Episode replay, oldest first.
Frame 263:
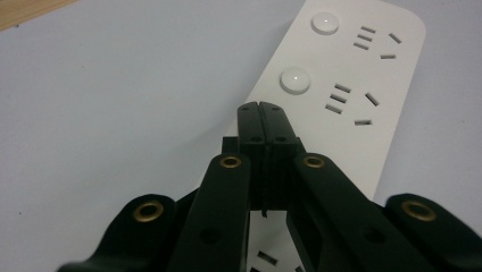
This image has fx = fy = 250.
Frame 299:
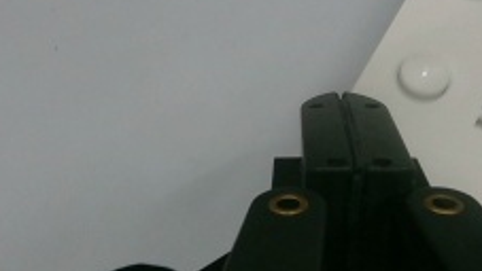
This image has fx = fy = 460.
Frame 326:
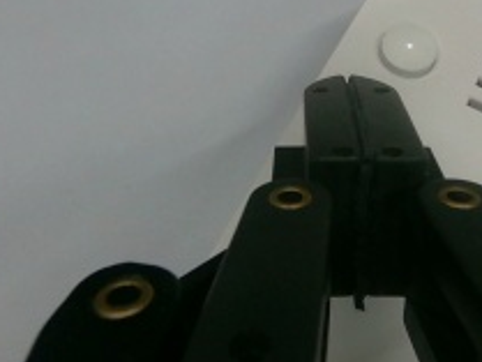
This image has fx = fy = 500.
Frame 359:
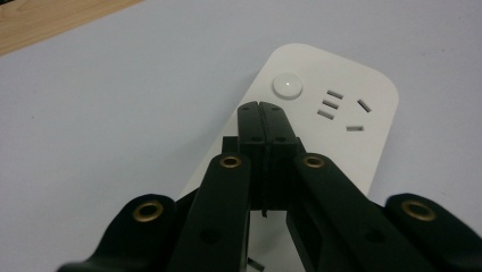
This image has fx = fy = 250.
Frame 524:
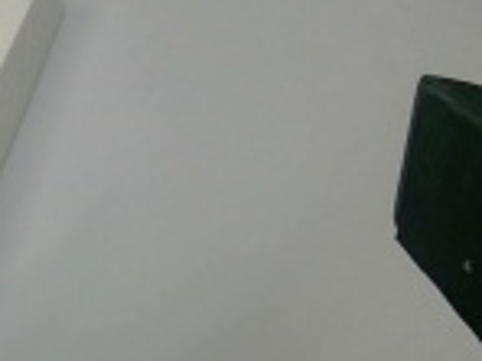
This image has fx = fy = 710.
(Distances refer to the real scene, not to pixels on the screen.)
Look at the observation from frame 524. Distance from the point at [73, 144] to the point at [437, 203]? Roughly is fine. 18 centimeters
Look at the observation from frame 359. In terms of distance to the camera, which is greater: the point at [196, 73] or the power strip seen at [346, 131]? the point at [196, 73]
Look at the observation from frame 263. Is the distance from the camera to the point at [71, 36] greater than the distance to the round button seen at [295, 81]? yes
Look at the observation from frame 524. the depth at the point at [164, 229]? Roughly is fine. 24 centimeters
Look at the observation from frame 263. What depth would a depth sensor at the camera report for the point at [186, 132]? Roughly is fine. 15 centimeters
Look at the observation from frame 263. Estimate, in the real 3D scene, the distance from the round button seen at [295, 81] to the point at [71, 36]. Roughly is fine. 17 centimeters
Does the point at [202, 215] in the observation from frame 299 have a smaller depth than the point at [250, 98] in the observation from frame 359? no
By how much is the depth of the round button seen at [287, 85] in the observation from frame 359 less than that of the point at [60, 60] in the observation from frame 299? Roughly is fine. 8 centimeters
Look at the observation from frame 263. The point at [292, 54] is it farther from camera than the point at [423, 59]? no
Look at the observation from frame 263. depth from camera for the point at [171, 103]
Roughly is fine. 16 centimeters
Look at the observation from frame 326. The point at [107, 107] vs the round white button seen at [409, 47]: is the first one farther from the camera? yes
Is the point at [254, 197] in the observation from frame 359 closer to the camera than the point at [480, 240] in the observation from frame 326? no
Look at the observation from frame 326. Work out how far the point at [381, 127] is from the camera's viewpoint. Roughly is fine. 8 centimeters
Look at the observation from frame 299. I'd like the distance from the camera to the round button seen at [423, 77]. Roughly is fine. 13 centimeters
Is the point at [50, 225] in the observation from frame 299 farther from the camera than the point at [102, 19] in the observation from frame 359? no
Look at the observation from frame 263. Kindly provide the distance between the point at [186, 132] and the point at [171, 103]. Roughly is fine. 2 centimeters
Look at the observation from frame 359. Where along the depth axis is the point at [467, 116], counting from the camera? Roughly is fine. 15 centimeters
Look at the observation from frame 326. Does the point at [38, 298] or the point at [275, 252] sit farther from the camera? the point at [38, 298]
